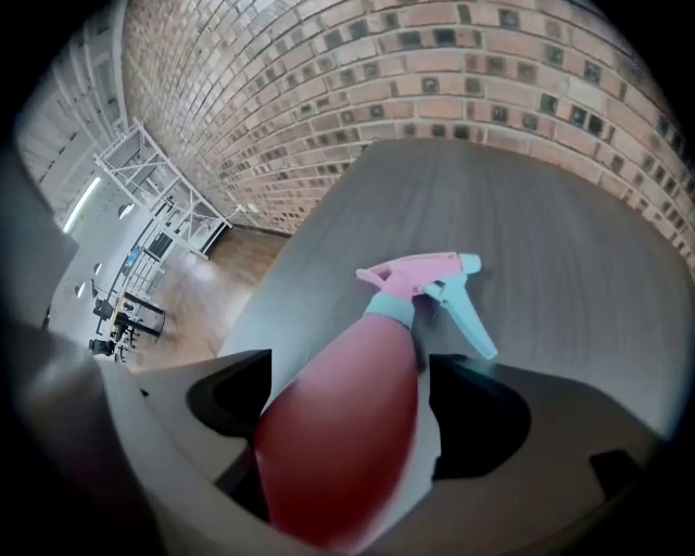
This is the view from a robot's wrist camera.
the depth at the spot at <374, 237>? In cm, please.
Its depth is about 19.6 cm.
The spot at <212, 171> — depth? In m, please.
The camera is 0.976 m from the spot at <212, 171>.
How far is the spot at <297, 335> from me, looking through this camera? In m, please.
I'd estimate 0.168 m.
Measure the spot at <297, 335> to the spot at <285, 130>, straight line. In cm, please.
I'd say 75.0 cm.
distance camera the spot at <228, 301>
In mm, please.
Depth: 1335 mm.
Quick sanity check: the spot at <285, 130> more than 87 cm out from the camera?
nope
